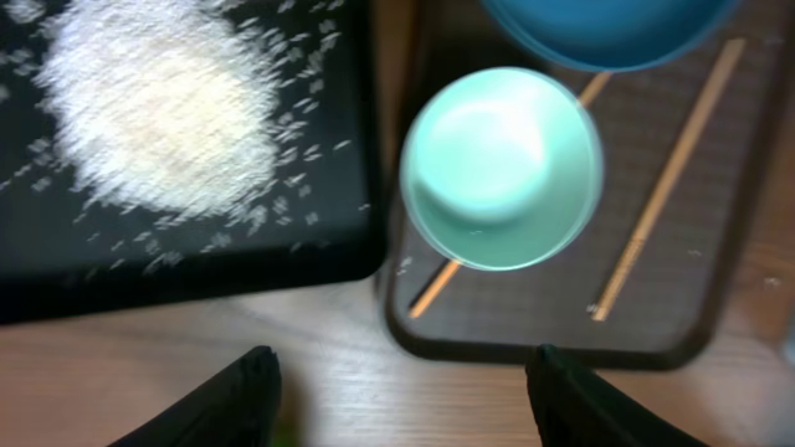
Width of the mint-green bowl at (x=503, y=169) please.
Approximately 12.3 centimetres.
